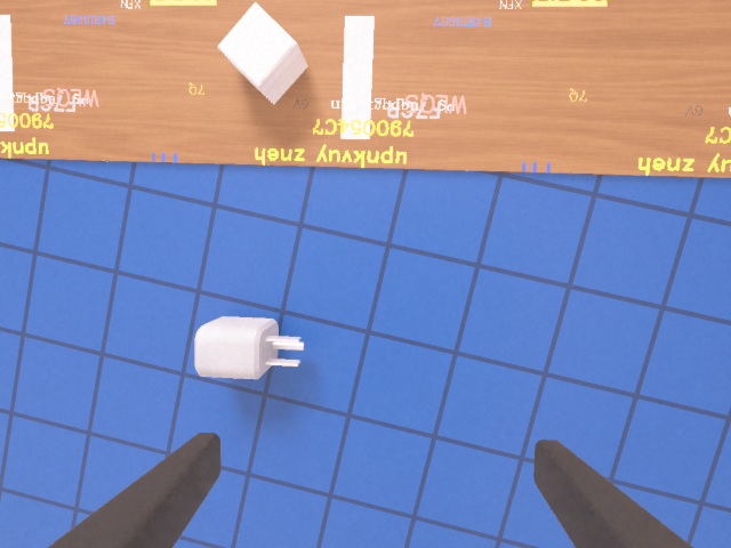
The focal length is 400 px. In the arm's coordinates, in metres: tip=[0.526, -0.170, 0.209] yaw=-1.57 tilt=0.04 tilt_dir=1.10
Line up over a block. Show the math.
Block: pixel (264, 54)
Spot straight below the gripper: (383, 357)
Offset right in the picture ≈ -0.059 m
Offset up in the picture ≈ 0.159 m
Picture right, in the arm's axes = (cos(yaw), sin(yaw)) = (cos(-1.57), sin(-1.57)) = (0.001, -1.000)
Picture up, in the arm's axes = (-sin(yaw), cos(yaw)) = (1.000, 0.001)
Move = offset right * picture right + offset up * picture up = -0.059 * (0.001, -1.000) + 0.159 * (1.000, 0.001) = (0.159, 0.059) m
New position = tip + move = (0.526, -0.170) + (0.159, 0.059) = (0.685, -0.111) m
Length of the move = sqrt(0.159^2 + 0.059^2) = 0.170 m
Lined up already (within 0.02 m)? 0.170 >= 0.02, so no
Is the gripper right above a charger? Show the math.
Charger: pixel (241, 347)
Spot straight below the gripper: (383, 357)
Offset right in the picture ≈ -0.070 m
Offset up in the picture ≈ 0.015 m
Picture right, in the arm's axes = (cos(yaw), sin(yaw)) = (cos(-1.57), sin(-1.57)) = (0.001, -1.000)
Picture up, in the arm's axes = (-sin(yaw), cos(yaw)) = (1.000, 0.001)
Move = offset right * picture right + offset up * picture up = -0.070 * (0.001, -1.000) + 0.015 * (1.000, 0.001) = (0.015, 0.070) m
New position = tip + move = (0.526, -0.170) + (0.015, 0.070) = (0.541, -0.100) m
Length of the move = sqrt(0.015^2 + 0.070^2) = 0.072 m
Lined up (within 0.02 m)? 0.072 >= 0.02, so no
